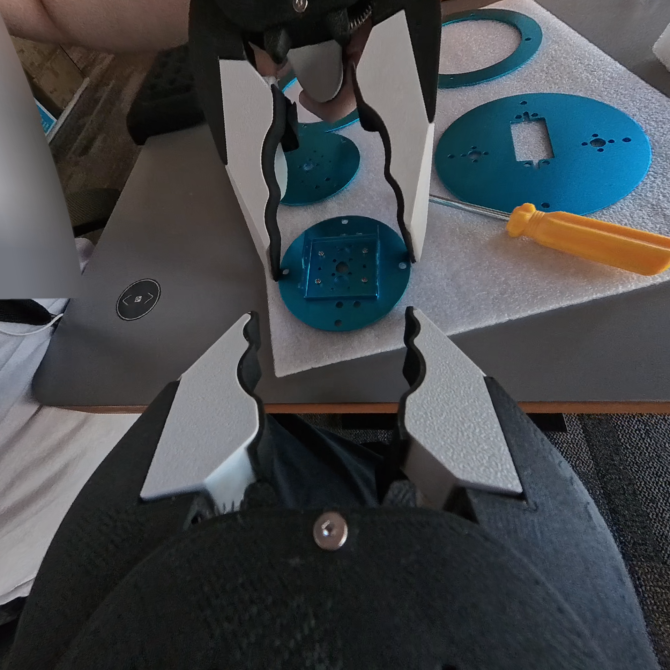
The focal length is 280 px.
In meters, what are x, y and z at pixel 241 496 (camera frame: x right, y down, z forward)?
(-0.023, 0.040, 0.070)

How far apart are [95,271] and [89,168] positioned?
229.4 centimetres

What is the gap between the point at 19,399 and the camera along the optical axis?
19.7 cm

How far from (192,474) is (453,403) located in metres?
0.069

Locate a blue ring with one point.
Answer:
(489, 47)

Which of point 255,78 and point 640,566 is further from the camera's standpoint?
point 640,566

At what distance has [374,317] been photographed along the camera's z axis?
15.5 centimetres

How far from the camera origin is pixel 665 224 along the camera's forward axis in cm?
14.7

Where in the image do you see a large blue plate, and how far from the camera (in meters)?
(543,152), 0.182 meters

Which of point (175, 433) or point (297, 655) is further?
point (175, 433)

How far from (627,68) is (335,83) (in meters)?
0.224

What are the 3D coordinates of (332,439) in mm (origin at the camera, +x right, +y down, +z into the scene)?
(-3, 110, 298)

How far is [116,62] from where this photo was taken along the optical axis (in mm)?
2412

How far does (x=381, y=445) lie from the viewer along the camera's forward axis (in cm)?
36.3

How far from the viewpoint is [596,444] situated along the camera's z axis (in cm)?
69.0

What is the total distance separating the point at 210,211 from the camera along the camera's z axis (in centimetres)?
22.9

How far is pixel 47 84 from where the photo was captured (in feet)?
6.773

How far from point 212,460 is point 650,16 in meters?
0.422

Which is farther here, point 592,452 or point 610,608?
point 592,452
